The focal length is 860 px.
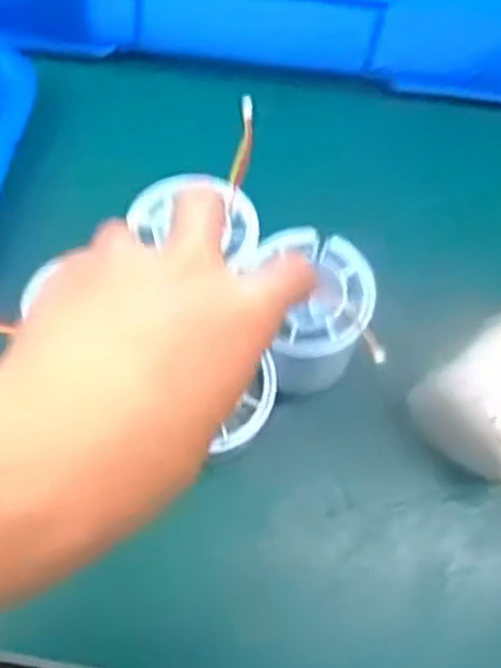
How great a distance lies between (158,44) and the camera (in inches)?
17.56

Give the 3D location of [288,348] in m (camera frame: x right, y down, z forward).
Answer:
(0.015, 0.006, 0.348)

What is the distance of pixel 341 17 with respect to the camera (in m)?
0.418

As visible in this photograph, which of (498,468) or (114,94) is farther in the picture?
(114,94)

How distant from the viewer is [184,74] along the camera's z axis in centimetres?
48.0

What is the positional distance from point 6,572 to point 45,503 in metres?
0.019

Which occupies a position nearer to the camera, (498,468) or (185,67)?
(498,468)

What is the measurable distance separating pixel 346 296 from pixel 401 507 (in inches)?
4.71

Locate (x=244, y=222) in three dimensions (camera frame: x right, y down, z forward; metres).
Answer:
(-0.003, -0.047, 0.365)

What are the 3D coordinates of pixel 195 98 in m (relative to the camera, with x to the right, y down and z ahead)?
(-0.031, -0.135, 0.487)

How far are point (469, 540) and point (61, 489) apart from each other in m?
0.248

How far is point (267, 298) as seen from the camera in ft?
0.922

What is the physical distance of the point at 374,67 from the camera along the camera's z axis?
44.6cm

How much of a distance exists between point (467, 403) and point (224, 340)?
14.1 centimetres

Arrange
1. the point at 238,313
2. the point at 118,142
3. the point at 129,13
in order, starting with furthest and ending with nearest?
the point at 118,142, the point at 129,13, the point at 238,313

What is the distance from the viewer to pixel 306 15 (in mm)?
422

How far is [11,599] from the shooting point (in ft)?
0.706

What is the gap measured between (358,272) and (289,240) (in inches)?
1.26

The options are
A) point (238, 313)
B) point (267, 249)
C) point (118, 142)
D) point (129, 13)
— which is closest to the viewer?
point (238, 313)

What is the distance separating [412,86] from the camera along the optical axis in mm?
456

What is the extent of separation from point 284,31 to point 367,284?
157 mm

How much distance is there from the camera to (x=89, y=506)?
0.220 m

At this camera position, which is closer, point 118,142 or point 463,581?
point 463,581
